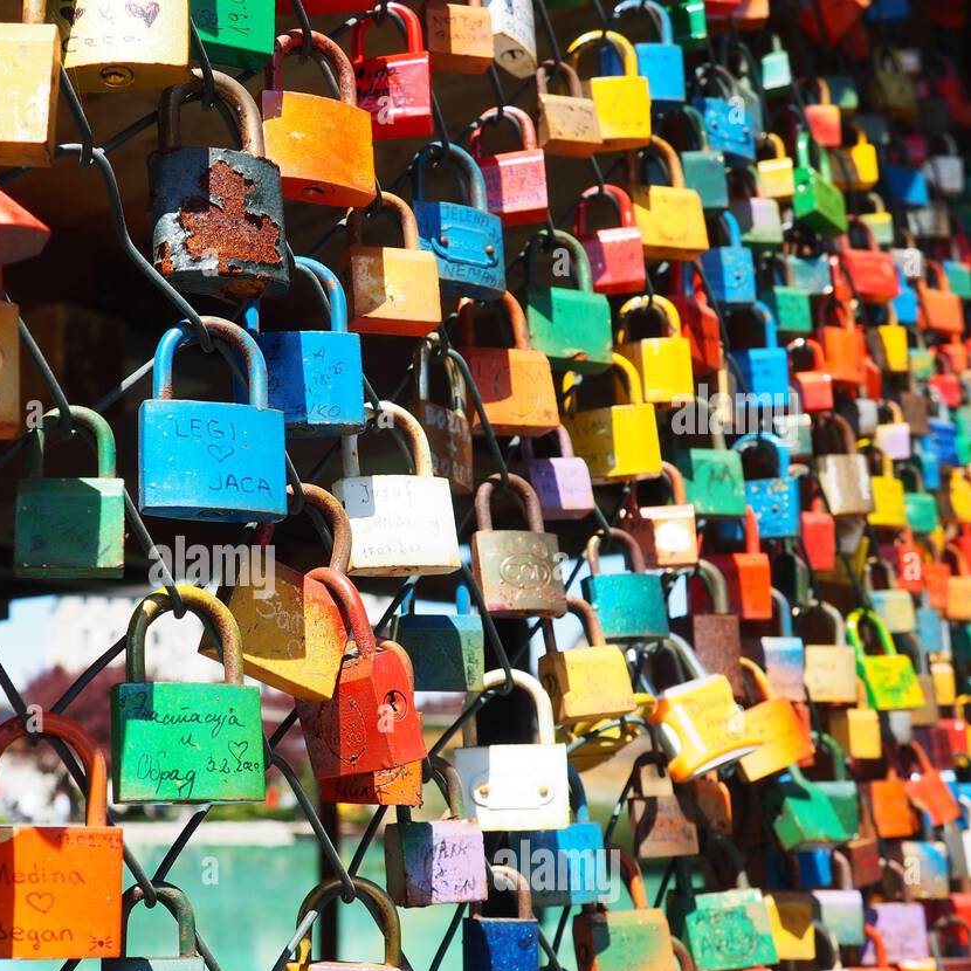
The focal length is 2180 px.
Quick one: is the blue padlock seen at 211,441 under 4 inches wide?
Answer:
yes
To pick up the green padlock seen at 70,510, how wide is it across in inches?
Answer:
1.3
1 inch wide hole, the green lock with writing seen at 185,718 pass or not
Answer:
no
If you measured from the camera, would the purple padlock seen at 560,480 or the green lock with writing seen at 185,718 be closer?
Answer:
green lock with writing
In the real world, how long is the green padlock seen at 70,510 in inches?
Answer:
2.1
